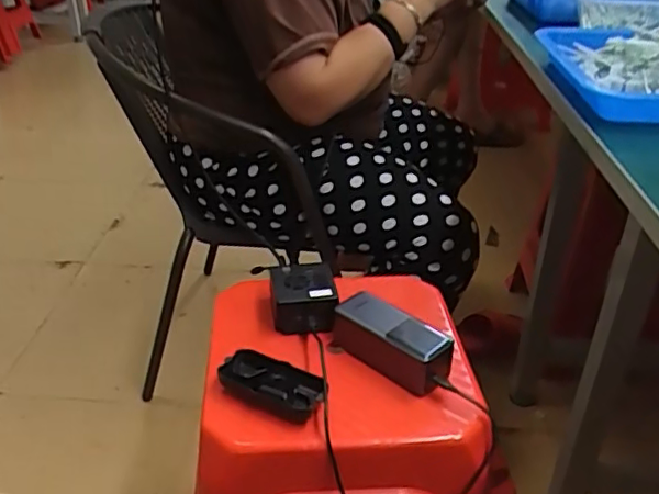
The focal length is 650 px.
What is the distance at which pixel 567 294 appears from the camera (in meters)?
1.246

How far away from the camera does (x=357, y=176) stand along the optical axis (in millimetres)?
1057

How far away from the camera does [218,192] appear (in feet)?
3.769

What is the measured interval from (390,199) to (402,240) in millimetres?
71

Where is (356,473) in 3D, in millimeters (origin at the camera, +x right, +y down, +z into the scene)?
(26, 222, 639)

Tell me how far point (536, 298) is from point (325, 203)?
1.557 ft

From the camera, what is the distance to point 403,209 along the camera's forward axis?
1044 mm

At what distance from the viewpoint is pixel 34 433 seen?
135.6 cm

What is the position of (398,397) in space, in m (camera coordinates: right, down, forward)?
(0.070, 0.156, 0.673)

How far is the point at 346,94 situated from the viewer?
1.030 metres

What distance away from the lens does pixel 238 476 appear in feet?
2.098

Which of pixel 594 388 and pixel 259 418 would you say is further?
pixel 594 388

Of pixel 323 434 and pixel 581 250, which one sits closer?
pixel 323 434

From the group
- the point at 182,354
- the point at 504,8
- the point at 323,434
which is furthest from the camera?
the point at 182,354

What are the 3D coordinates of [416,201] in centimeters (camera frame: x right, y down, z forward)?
(14.0, -7.3, 105.2)

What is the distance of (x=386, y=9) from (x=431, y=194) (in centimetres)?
29.7

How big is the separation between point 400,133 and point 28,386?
0.975 m

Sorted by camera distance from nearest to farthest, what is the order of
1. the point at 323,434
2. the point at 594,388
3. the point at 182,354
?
the point at 323,434 → the point at 594,388 → the point at 182,354

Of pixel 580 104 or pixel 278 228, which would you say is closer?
pixel 580 104

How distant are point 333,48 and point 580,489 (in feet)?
2.572

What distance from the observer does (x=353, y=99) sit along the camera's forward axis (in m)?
1.043

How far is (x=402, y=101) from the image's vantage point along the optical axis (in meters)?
1.420

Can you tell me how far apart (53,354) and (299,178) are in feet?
2.554
